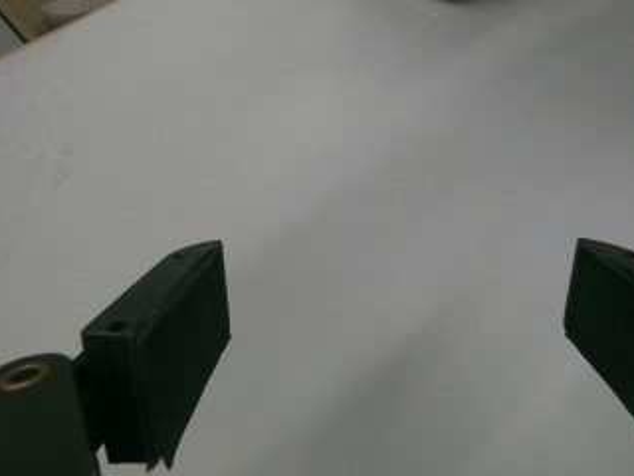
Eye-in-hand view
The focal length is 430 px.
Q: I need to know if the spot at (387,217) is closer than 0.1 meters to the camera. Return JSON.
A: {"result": false}
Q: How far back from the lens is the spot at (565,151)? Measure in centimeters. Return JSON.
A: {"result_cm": 18.3}
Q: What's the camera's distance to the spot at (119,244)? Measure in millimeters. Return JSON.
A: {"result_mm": 220}
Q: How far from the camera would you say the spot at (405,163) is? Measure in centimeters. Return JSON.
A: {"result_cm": 20.3}
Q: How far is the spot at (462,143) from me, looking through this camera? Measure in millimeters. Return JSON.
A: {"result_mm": 200}
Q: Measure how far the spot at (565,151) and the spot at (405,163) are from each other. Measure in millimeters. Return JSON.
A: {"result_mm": 72}
